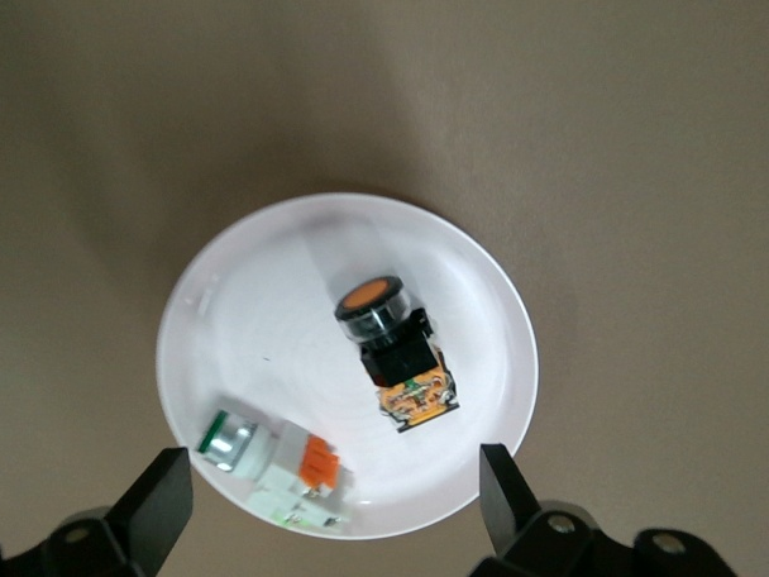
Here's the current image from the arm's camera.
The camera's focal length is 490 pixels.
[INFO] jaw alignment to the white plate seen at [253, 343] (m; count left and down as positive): +0.046, -0.015
